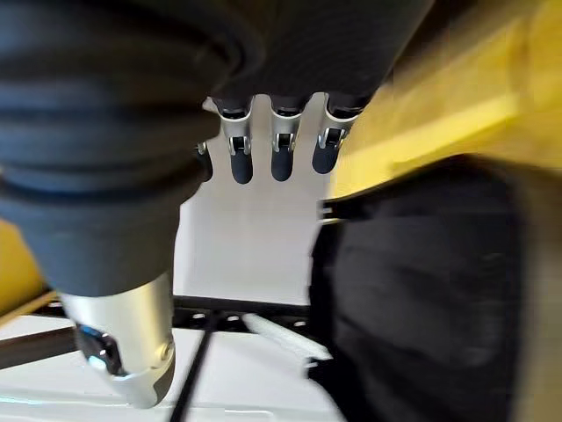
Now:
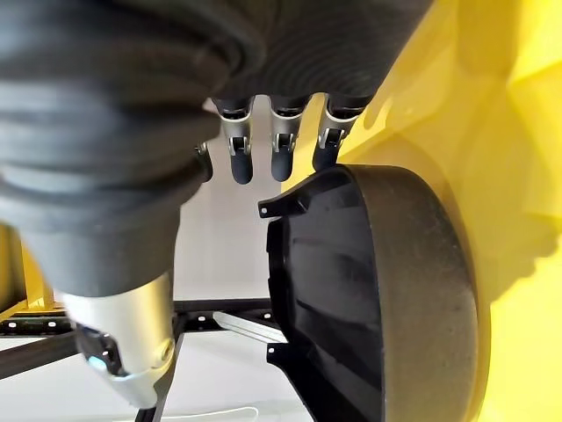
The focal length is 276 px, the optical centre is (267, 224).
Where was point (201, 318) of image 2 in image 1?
[232, 318]
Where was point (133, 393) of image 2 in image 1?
on the gripper
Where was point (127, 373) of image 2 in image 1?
on the gripper
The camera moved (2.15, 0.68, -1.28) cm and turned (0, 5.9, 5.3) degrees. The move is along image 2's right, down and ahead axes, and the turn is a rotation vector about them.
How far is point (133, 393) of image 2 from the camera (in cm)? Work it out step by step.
Match in image 1: it moves with the camera, so can't triangulate
Depth: about 8.0 cm
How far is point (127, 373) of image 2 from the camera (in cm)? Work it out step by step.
Match in image 1: it moves with the camera, so can't triangulate
Depth: about 7.5 cm
